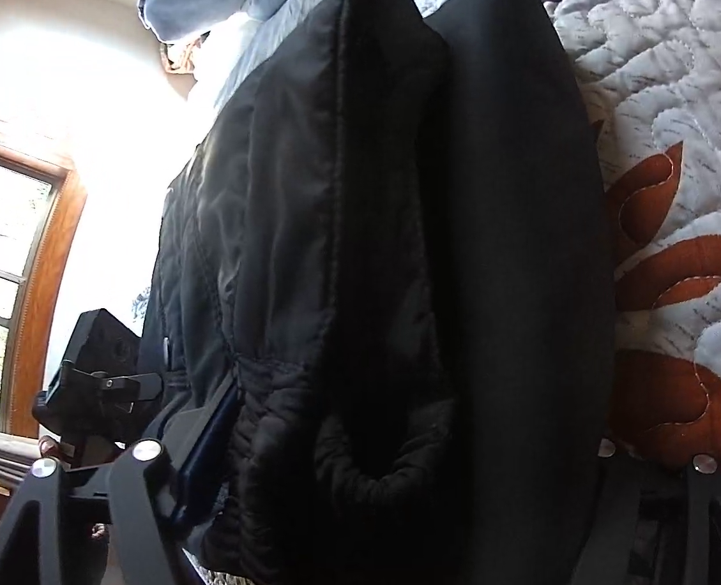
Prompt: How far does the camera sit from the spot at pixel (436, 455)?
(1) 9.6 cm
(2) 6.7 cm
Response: (2) 6.7 cm

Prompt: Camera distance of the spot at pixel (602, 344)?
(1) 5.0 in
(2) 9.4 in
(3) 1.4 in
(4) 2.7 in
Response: (4) 2.7 in

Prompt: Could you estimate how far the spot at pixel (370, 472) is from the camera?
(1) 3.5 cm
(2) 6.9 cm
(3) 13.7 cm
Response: (2) 6.9 cm

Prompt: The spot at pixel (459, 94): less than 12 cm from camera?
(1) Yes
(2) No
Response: (1) Yes

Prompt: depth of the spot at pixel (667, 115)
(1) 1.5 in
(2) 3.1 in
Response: (2) 3.1 in

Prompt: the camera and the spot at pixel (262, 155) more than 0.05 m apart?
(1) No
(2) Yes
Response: (2) Yes

